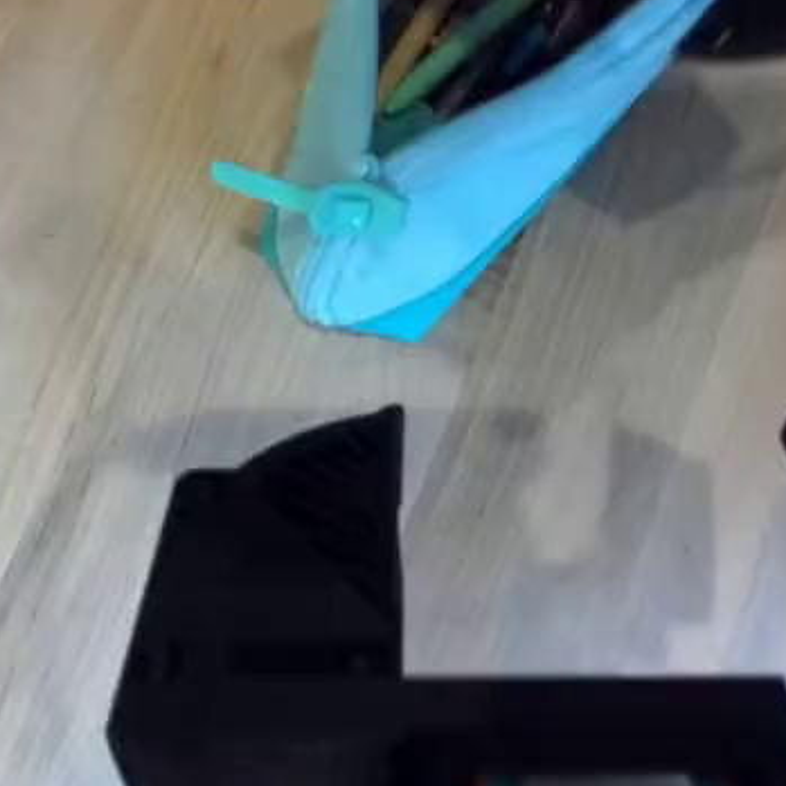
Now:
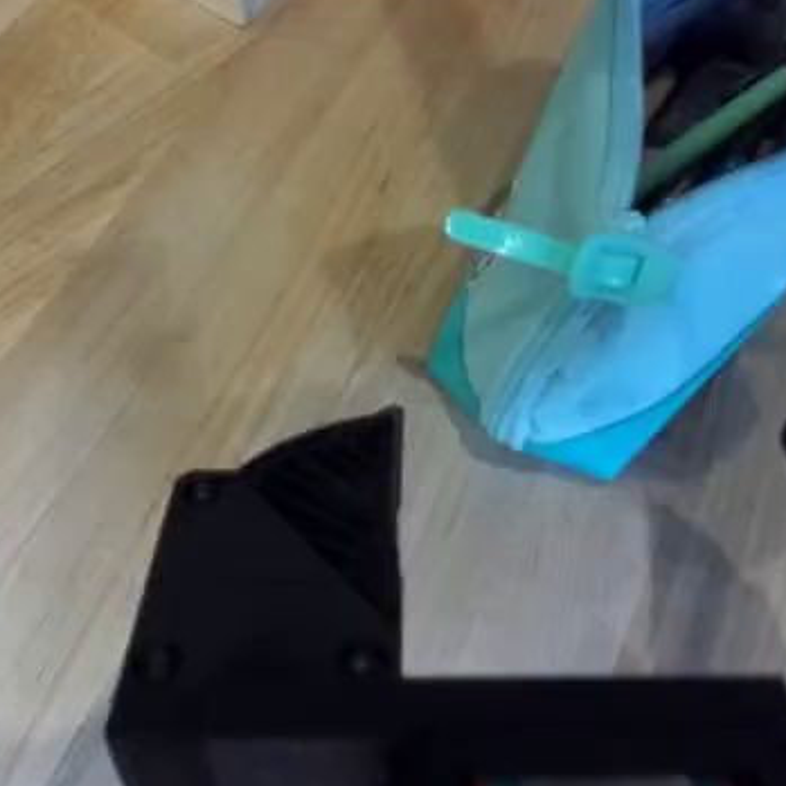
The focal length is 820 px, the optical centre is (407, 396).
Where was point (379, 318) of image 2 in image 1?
[220, 201]
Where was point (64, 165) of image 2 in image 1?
out of view
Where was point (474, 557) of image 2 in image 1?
[308, 412]
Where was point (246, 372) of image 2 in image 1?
[106, 262]
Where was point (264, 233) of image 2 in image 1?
[109, 121]
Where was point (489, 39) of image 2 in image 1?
out of view
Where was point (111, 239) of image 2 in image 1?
out of view
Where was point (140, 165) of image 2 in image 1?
out of view
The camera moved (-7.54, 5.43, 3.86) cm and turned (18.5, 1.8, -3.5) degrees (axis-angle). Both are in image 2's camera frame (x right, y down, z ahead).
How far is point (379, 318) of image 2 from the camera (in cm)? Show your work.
In image 1: (220, 201)
Lens distortion: small
Corrected for the turn = (220, 201) rotated by (-18.5, -1.8, 3.5) degrees = (202, 457)
Disparity in x = 202 - 379 = -177 px
Pixels from centre = 202 - 407 = -205 px
Depth = (focal length * move right - pixels from centre * move ahead) / disparity = (820 * (-7.54) - (-205) * 3.86) / (-177) = (-6182.8 - (-791.3)) / (-177) = -5391.5 / (-177) = 30.5 cm
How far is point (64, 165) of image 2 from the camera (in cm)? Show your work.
In image 1: out of view, so can't triangulate
Depth by eye ~ 32.1 cm
